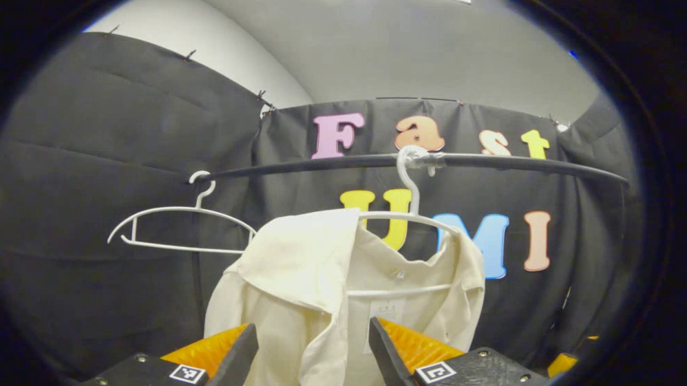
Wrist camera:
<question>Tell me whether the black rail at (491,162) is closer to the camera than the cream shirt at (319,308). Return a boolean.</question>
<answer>False</answer>
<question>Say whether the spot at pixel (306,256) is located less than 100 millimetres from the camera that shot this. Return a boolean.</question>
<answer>False</answer>
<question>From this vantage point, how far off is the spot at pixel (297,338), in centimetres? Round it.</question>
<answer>16 centimetres.</answer>
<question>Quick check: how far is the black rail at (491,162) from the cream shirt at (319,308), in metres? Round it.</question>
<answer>0.28 metres.</answer>
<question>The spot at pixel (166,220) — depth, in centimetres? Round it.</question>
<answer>69 centimetres.</answer>
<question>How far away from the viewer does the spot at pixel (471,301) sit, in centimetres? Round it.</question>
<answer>24 centimetres.</answer>
